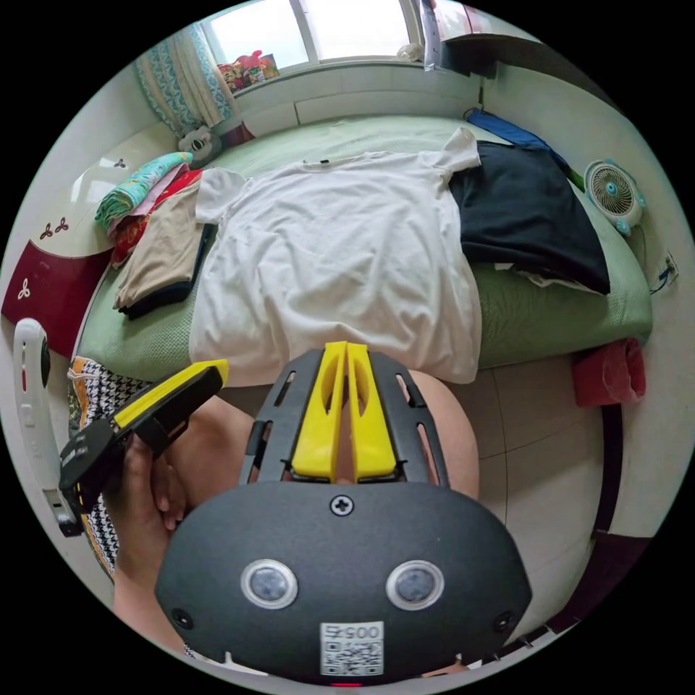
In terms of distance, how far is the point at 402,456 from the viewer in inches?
2.47

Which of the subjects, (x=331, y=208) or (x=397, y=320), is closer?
(x=397, y=320)

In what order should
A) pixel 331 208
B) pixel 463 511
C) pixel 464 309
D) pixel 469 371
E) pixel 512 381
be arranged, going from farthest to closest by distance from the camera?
pixel 512 381 > pixel 331 208 > pixel 469 371 > pixel 464 309 > pixel 463 511

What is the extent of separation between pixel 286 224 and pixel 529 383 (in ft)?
3.04

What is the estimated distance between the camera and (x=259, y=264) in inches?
11.25

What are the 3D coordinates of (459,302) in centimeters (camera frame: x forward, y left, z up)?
(22.6, -13.7, 6.2)

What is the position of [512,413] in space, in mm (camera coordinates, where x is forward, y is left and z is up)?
(579, -599, -219)

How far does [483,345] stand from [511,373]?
1.881 ft

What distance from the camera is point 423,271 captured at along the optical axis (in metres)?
0.24

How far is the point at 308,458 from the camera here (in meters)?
0.06

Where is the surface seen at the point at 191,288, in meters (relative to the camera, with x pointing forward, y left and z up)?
(0.321, 0.315, 0.128)

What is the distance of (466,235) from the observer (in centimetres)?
20.7

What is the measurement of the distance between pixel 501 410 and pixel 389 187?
0.76 m

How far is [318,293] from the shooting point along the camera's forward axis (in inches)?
9.82

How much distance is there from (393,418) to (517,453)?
83.1 cm

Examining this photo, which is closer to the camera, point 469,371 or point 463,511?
point 463,511

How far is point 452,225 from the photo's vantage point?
230 mm

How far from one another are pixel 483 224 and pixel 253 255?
1.152 ft

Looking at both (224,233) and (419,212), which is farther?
(224,233)

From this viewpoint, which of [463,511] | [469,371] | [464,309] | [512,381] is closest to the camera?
[463,511]

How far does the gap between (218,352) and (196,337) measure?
0.06 m

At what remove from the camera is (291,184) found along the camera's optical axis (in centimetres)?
37.8

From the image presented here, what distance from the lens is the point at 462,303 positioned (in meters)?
0.23
